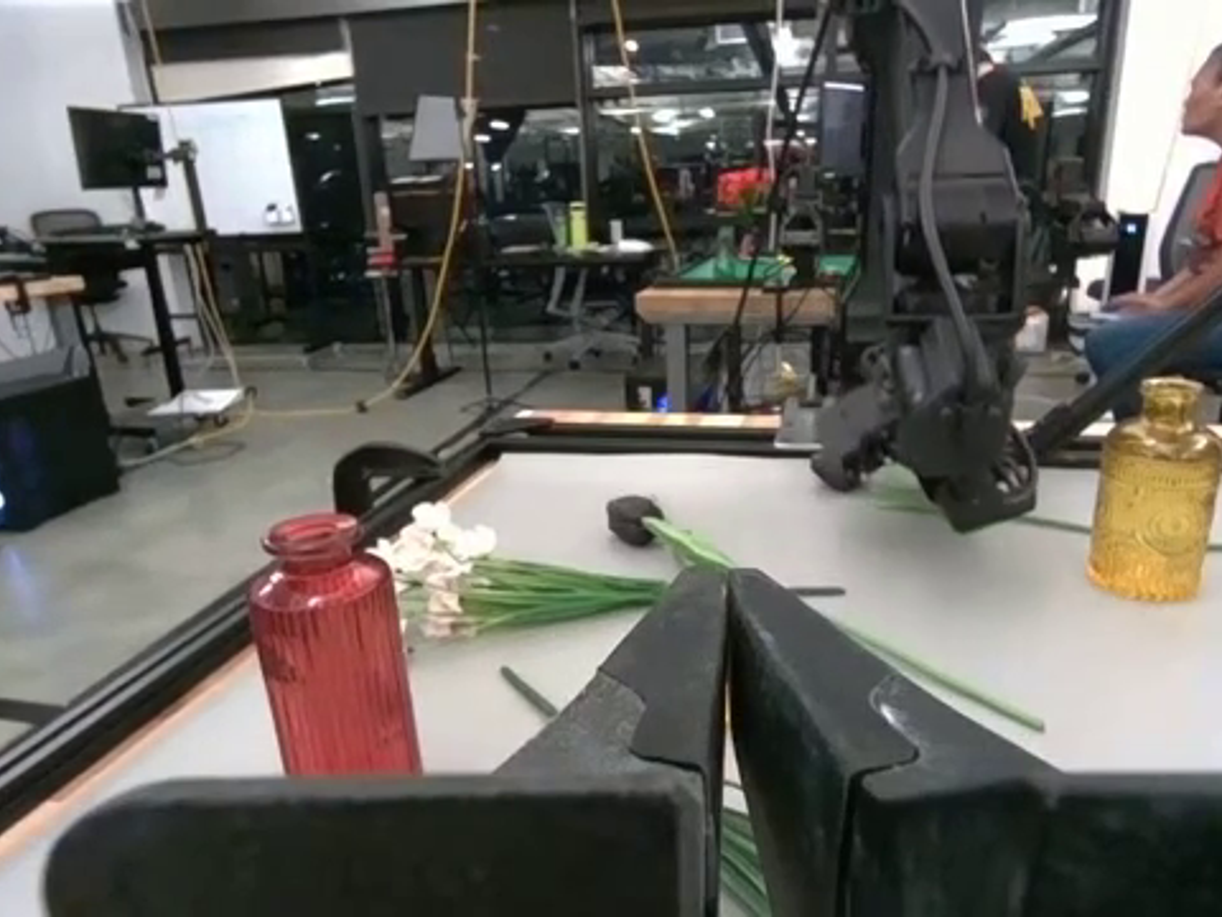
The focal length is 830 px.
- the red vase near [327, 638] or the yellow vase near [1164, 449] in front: red vase
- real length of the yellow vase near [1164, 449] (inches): 5
